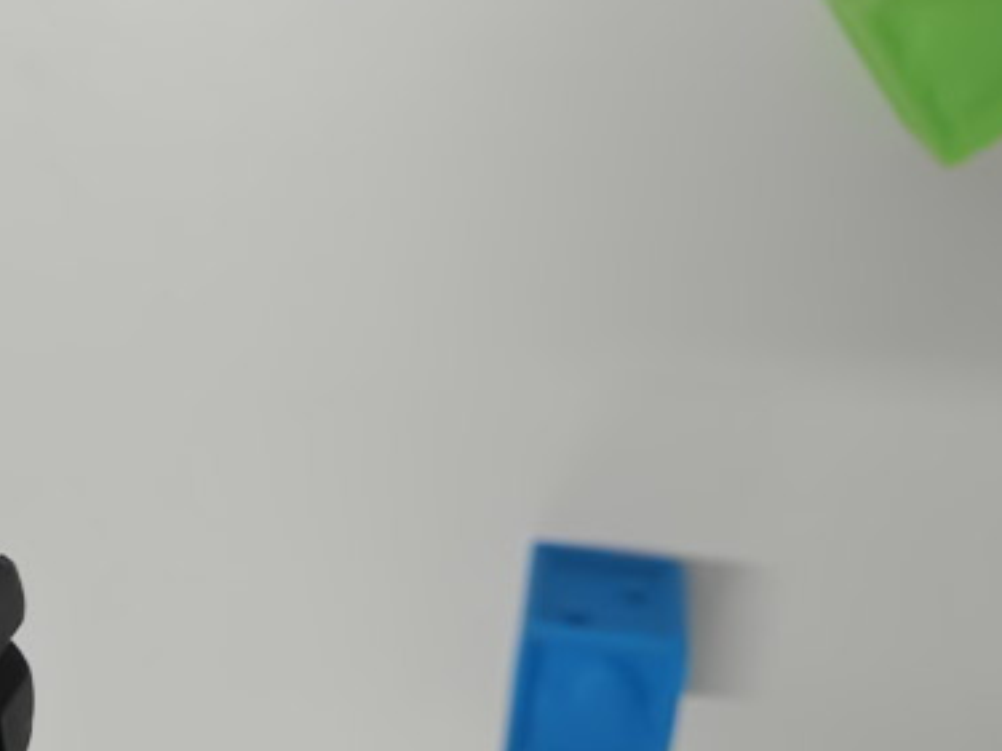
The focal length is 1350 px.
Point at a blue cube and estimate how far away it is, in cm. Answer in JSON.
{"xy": [602, 661], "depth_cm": 43.6}
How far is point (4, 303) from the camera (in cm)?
45.4
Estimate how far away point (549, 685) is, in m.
0.440
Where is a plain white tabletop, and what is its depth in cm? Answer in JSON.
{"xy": [249, 132], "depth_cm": 43.6}
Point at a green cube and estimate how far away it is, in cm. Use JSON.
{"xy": [968, 25], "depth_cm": 37.4}
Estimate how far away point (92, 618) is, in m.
0.488
